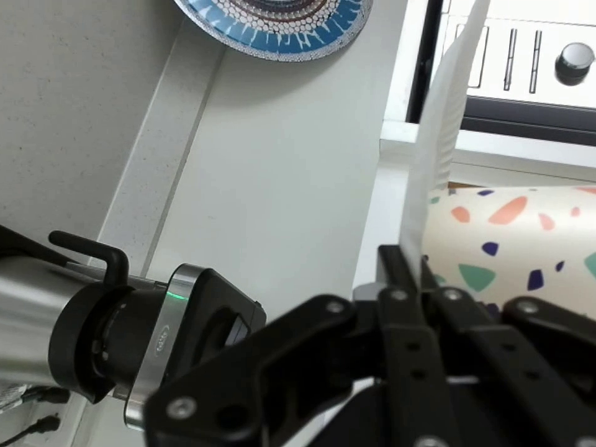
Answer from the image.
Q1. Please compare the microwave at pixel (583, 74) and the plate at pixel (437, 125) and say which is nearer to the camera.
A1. The plate

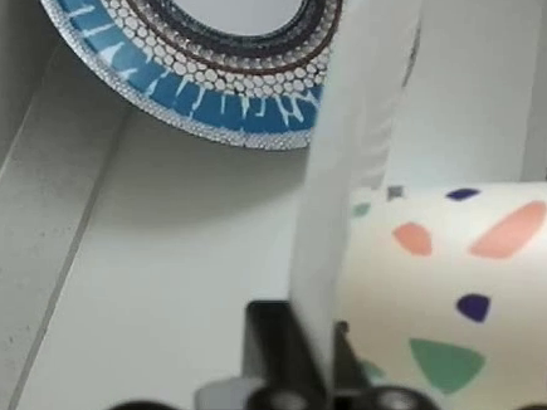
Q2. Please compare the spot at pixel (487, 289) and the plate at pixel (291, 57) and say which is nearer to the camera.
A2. The spot at pixel (487, 289)

